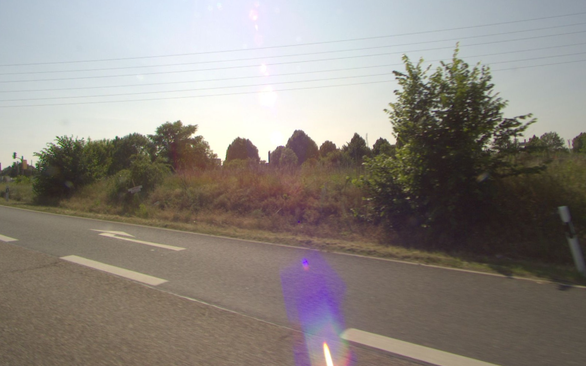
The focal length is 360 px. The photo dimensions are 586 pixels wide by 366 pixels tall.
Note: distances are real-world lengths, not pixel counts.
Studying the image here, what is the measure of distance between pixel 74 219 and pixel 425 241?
1166 cm

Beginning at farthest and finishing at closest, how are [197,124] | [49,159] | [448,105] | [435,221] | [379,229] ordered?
[197,124]
[49,159]
[379,229]
[448,105]
[435,221]

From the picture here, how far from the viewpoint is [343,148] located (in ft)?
241

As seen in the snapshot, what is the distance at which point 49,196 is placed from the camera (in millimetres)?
22101

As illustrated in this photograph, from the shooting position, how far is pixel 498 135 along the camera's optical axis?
31.4 ft

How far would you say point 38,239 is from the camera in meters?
8.64

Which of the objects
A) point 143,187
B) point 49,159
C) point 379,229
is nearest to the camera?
point 379,229

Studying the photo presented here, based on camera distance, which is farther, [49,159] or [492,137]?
[49,159]

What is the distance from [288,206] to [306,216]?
1110 millimetres

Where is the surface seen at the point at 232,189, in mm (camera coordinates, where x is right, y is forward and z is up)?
(-2470, 14580, -250)

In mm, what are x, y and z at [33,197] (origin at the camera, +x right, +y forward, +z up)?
(-17604, 24061, -933)

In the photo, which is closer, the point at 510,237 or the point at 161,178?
the point at 510,237

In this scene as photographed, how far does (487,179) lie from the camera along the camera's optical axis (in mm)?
8336

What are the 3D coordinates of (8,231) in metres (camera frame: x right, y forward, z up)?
(-7.90, 9.84, -1.30)

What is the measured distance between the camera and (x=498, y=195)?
8.10 metres

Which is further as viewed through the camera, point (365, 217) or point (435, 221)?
point (365, 217)

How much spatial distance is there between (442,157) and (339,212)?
11.4 feet

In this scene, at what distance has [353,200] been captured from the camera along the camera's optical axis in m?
11.5

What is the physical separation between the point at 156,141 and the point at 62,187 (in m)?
37.5

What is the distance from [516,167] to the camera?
8699mm

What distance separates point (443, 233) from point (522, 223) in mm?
1822

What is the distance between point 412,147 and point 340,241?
2839 mm

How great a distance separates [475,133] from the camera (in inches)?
373
